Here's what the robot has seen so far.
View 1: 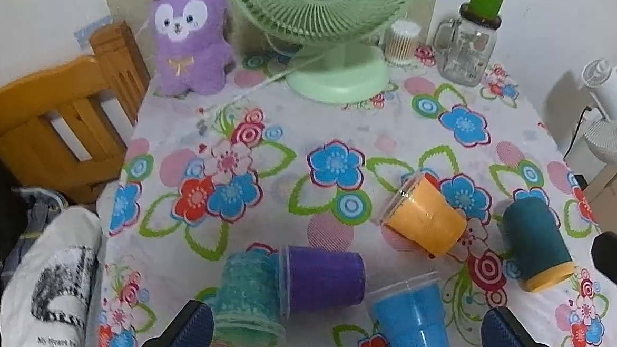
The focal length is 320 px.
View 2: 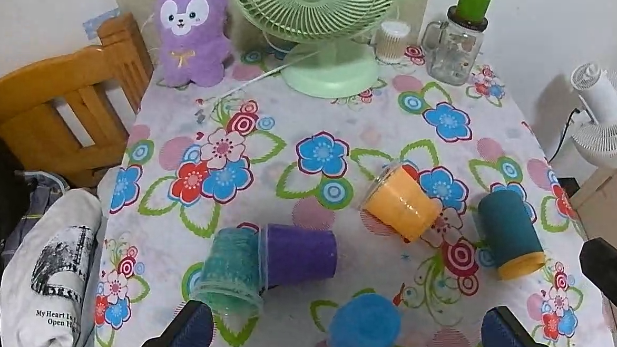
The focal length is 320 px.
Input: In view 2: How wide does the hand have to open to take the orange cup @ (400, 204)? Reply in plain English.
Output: 3.3 inches
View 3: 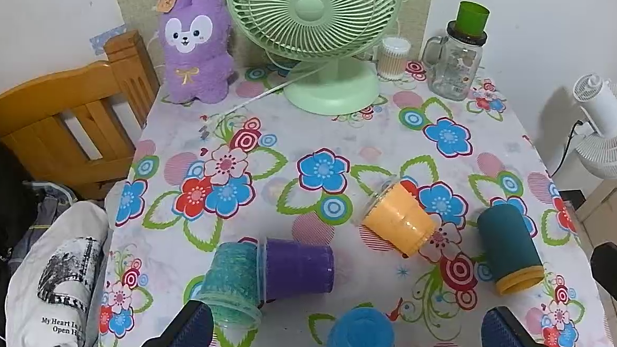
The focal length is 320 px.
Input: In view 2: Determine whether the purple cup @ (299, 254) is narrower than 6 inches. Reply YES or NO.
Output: YES
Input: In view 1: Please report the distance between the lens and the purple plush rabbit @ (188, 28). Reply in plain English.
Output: 15.4 inches.
